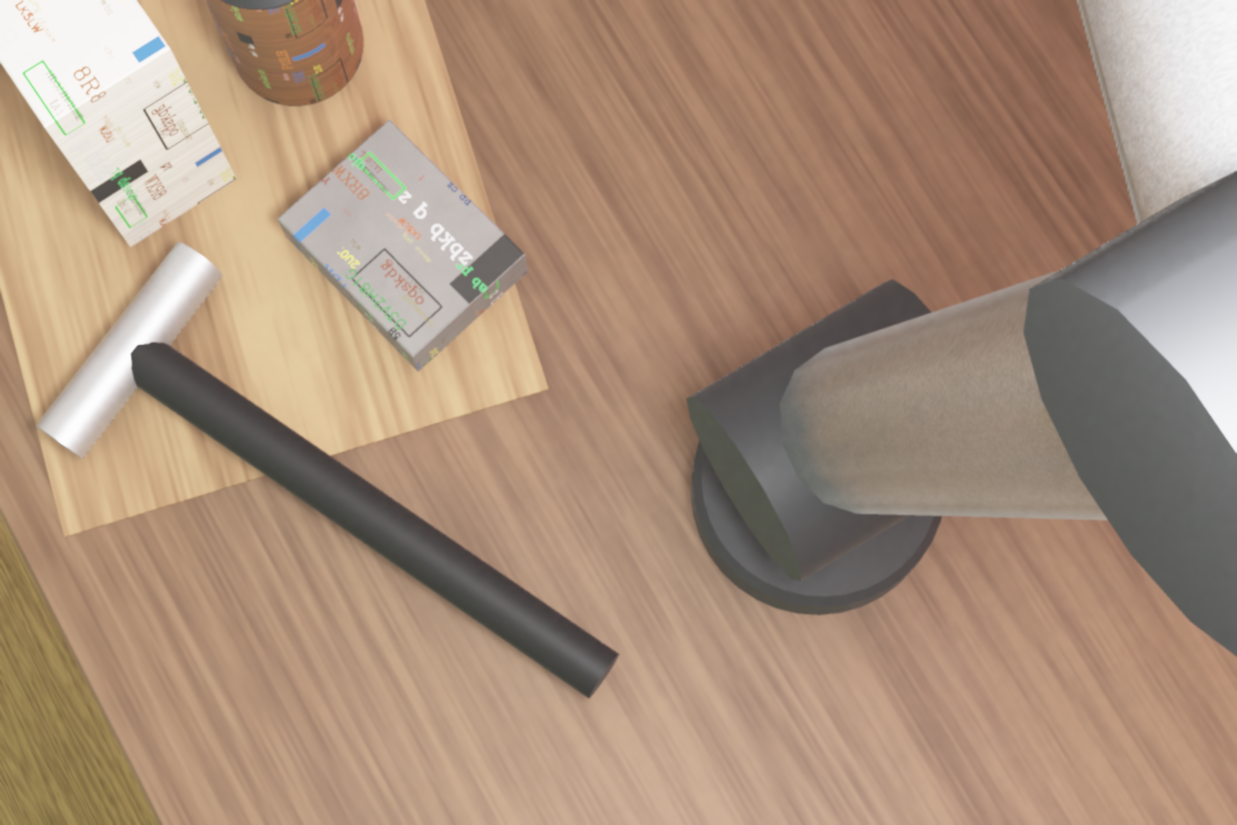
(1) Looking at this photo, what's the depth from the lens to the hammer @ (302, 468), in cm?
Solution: 98.4 cm
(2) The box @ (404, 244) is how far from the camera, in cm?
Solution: 100.6 cm
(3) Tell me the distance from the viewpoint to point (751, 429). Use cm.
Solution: 83.6 cm
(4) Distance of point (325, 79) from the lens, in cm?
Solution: 102.9 cm
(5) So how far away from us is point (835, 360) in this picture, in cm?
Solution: 77.0 cm
